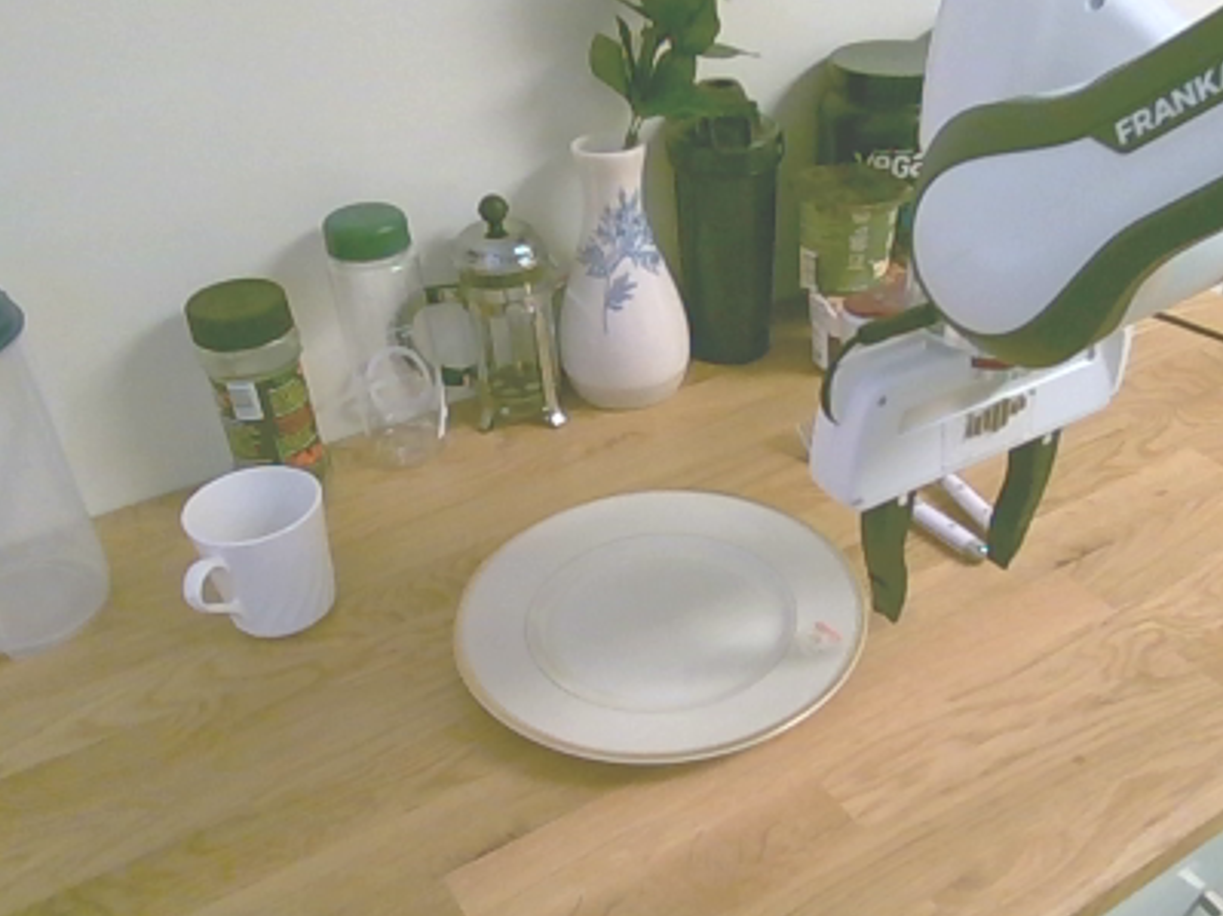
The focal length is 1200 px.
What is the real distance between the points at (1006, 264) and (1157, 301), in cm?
6.7
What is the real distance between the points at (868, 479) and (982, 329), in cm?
16.0
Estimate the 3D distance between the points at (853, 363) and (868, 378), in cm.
1.0
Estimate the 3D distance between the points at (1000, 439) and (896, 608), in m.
0.12
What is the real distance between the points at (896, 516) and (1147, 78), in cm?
29.9
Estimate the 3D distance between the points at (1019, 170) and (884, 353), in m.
0.17
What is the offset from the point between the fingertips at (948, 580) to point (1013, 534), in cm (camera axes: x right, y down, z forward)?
3.8, -2.8, -0.2
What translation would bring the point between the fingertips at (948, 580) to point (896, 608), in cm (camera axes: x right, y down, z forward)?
-3.6, 1.5, -3.1
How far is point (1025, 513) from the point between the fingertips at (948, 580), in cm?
6.0
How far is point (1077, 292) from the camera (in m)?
0.42
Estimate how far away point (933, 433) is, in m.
0.62
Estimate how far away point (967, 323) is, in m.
0.46
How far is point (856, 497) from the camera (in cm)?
61.0
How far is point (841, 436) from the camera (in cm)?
59.4
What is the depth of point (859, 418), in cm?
58.2
